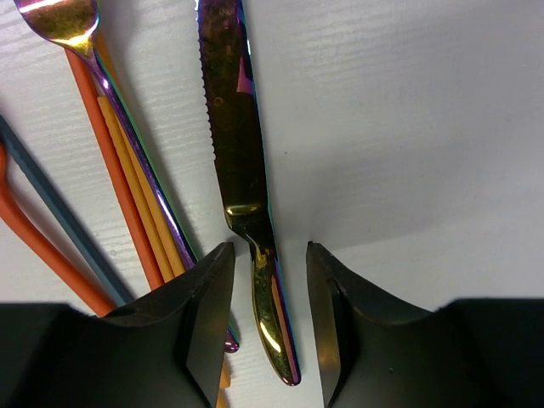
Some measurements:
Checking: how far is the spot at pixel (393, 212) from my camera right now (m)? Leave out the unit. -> 0.144
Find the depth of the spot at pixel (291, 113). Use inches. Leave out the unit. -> 4.9
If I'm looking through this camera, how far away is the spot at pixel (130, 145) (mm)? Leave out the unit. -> 124
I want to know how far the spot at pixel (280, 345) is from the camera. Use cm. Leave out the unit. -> 16.5
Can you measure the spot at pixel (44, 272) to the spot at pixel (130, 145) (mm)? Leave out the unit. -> 79
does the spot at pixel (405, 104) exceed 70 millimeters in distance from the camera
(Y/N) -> Y.
